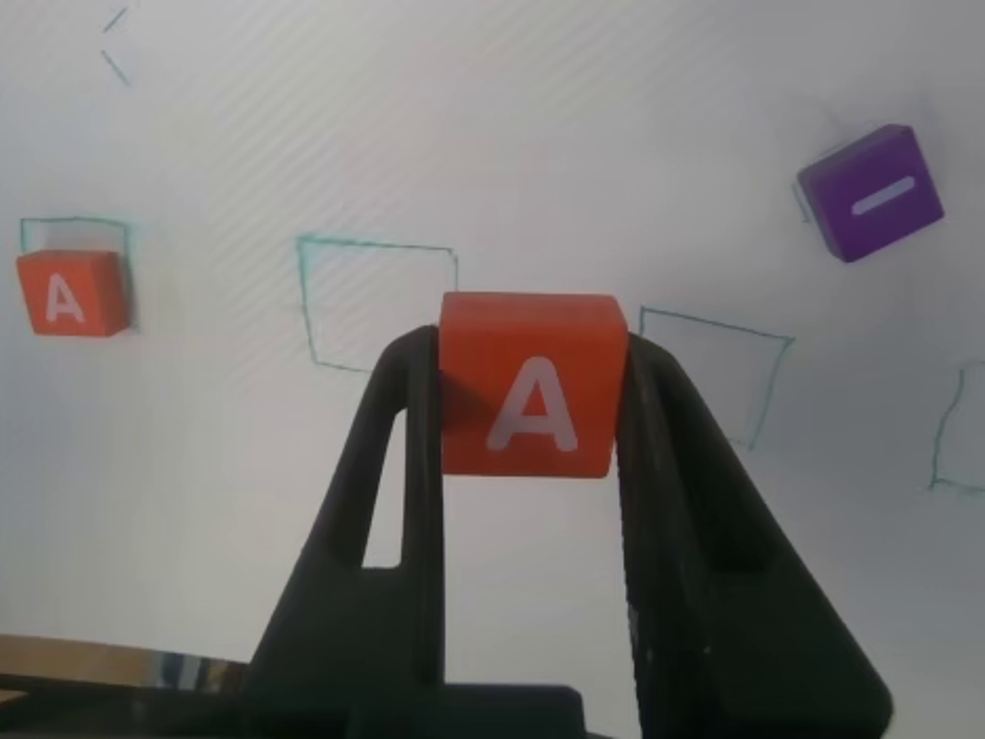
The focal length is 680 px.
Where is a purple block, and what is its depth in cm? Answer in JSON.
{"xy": [870, 196], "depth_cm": 19.8}
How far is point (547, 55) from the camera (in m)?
0.208
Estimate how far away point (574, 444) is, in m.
0.116
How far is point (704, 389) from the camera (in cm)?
24.5
